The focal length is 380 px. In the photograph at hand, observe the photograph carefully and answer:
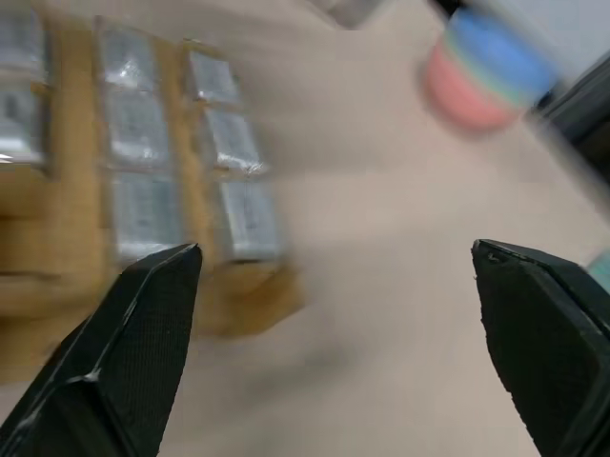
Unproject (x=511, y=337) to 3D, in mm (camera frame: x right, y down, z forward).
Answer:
(46, 24, 81)

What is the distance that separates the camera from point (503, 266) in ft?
0.277

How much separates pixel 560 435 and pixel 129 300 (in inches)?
3.14

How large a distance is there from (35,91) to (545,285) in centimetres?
19.9

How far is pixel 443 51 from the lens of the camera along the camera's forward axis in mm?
380

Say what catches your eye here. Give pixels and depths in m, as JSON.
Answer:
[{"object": "tray", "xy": [67, 244], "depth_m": 0.140}]

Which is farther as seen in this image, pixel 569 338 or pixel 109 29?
pixel 109 29

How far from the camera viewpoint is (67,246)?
139 mm

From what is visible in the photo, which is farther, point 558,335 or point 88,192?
point 88,192

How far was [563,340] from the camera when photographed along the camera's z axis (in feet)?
0.211

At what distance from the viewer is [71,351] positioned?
0.194 ft

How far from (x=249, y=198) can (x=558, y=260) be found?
0.132m

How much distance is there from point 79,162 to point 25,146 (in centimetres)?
2.0

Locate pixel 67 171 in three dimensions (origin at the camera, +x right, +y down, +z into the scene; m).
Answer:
(-0.096, -0.023, 0.154)

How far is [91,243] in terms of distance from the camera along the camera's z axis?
142mm

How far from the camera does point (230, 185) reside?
18.3 cm

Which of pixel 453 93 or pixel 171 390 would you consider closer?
pixel 171 390

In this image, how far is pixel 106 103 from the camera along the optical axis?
0.585 ft
